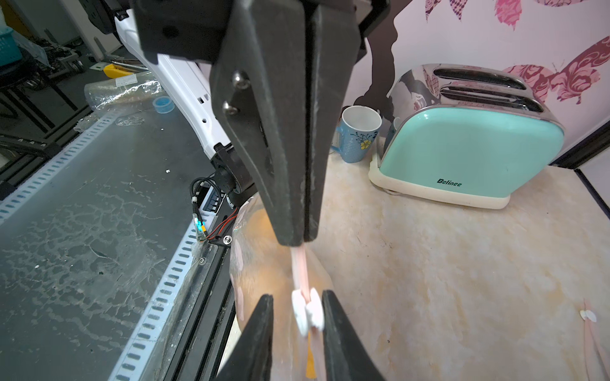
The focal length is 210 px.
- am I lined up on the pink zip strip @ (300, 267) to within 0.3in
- no
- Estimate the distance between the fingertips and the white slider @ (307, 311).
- About 12mm straight-line.
